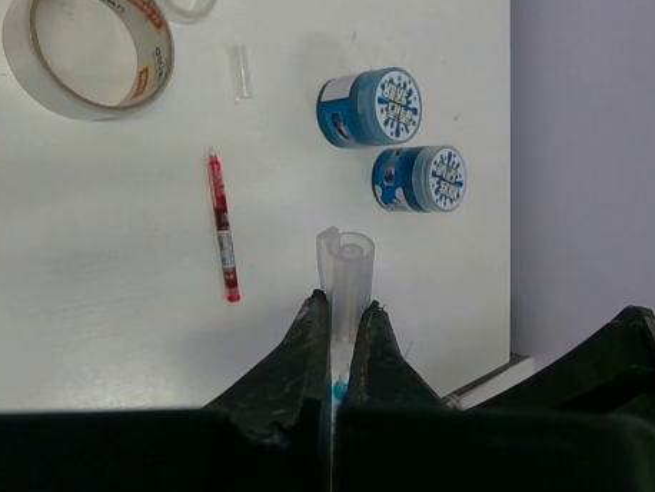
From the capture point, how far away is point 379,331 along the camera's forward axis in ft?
0.388

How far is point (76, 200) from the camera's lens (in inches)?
14.71

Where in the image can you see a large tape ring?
[86, 39]

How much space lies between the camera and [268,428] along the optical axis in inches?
2.70

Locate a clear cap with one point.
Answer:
[345,256]

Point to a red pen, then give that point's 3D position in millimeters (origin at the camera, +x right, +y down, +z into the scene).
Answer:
[223, 225], at (-79, -16, 442)

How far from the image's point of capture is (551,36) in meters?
0.719

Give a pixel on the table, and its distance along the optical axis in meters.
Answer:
(43, 278), 0.364 meters

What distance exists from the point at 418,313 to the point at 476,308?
0.400 feet

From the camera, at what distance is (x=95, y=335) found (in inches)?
15.26

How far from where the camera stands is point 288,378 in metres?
0.092

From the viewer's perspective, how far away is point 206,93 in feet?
1.412

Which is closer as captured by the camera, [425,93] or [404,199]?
[404,199]

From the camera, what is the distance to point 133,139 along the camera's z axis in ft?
1.298

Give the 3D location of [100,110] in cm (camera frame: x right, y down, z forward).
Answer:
(-13.2, -7.9, 33.9)

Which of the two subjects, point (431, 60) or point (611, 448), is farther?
point (431, 60)

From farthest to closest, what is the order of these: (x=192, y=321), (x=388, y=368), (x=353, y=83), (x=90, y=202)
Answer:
1. (x=353, y=83)
2. (x=192, y=321)
3. (x=90, y=202)
4. (x=388, y=368)

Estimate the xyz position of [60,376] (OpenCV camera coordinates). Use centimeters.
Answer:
(-17.2, 8.5, 37.4)

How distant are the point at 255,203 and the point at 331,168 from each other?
0.090 m

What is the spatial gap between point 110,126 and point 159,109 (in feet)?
0.123

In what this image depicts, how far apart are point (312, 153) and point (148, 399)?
24.2cm
